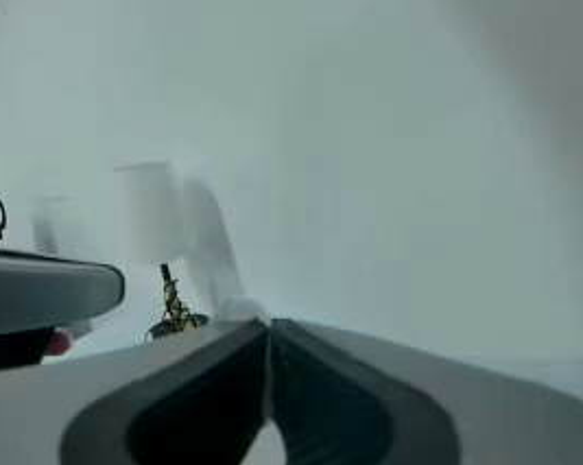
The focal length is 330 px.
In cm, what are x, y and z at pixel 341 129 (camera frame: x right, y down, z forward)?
(7.6, -14.9, 46.7)

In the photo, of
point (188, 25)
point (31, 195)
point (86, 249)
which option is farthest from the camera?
point (31, 195)

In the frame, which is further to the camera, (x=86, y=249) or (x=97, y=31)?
(x=86, y=249)

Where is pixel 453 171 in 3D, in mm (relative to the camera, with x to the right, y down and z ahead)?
(217, -75, 415)

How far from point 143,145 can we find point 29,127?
781mm

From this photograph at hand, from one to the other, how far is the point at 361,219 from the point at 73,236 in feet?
3.408

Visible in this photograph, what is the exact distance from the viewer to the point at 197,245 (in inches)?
28.12

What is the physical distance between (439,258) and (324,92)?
298 mm

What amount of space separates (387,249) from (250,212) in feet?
0.833

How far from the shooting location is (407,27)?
366 mm

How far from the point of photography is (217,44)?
20.07 inches

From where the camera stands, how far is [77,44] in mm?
715

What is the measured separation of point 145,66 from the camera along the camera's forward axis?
612 millimetres

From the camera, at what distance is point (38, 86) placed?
2.971ft

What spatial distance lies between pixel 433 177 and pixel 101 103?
795 mm

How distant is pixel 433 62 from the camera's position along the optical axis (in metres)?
0.370

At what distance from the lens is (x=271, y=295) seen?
657 mm

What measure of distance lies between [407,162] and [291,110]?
0.642ft

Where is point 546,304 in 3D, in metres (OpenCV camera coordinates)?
(0.358, 0.118, 0.417)

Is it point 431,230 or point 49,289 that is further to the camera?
point 431,230

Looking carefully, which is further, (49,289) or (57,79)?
(57,79)

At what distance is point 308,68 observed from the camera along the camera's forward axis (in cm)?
45.2

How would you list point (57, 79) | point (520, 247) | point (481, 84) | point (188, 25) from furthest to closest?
1. point (57, 79)
2. point (188, 25)
3. point (520, 247)
4. point (481, 84)
